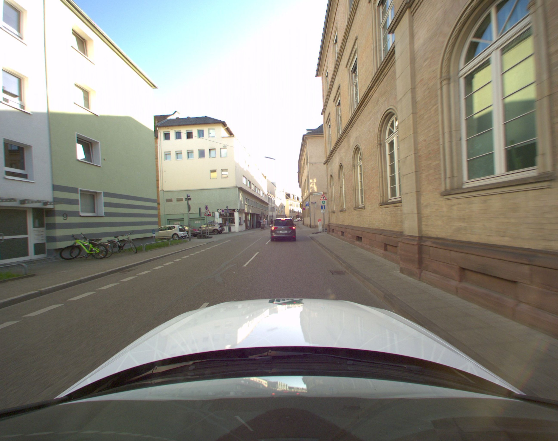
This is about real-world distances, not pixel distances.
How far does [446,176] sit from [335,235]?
1104 cm

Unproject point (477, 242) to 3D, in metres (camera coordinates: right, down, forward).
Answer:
(3.07, 0.36, 3.30)

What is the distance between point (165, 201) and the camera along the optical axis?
3015cm

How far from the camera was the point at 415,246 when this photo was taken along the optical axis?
14.9 feet

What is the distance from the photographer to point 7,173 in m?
7.73

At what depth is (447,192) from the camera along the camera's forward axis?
147 inches

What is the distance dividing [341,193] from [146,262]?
36.3 ft

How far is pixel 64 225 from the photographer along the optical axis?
378 inches

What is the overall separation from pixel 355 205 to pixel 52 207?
44.8 ft

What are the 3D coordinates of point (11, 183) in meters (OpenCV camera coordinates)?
(-10.18, -1.32, 7.83)

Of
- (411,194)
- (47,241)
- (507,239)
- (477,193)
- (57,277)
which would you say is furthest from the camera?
(47,241)

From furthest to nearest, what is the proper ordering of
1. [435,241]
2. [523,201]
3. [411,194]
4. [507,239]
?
[411,194]
[435,241]
[507,239]
[523,201]

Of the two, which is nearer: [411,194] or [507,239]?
[507,239]

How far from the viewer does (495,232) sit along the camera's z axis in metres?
3.00

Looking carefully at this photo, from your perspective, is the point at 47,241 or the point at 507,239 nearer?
the point at 507,239

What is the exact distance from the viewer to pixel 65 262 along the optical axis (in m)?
8.99

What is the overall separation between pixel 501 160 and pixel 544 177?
2.72ft

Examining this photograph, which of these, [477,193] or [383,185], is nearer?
[477,193]

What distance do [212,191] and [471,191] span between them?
29.9 m

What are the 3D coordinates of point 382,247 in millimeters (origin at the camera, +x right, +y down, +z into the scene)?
(3364, 959, 7091)

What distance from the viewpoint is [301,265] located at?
704 centimetres

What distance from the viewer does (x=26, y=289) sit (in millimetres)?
5334

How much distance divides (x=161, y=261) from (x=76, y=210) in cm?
528
